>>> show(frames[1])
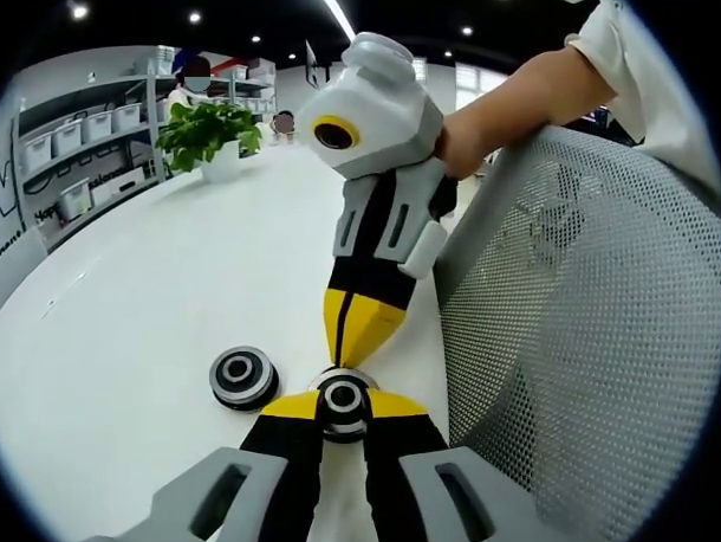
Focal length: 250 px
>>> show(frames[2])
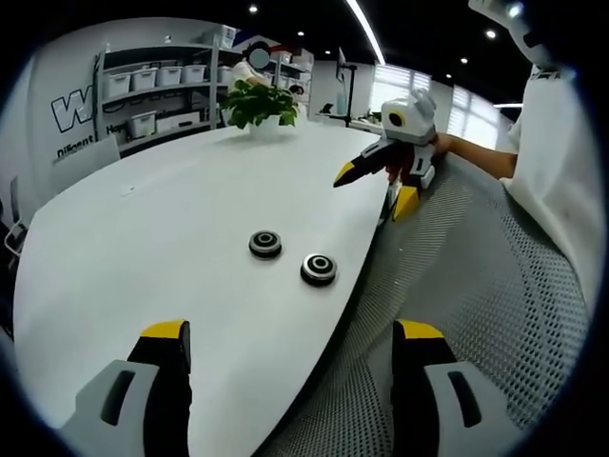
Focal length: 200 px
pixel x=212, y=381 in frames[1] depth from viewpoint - 0.12 meters
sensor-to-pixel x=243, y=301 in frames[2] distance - 0.21 meters
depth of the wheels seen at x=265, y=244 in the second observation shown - 0.26 meters
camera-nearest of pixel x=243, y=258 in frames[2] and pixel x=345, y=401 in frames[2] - Pixel x=345, y=401 in frames[2]
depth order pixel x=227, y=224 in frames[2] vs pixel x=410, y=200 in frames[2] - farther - Pixel x=227, y=224 in frames[2]
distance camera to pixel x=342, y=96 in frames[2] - 1.78 meters
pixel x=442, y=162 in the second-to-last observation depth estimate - 0.12 meters
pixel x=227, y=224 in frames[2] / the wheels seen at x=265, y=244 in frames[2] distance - 0.10 meters
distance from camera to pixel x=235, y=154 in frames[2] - 0.65 meters
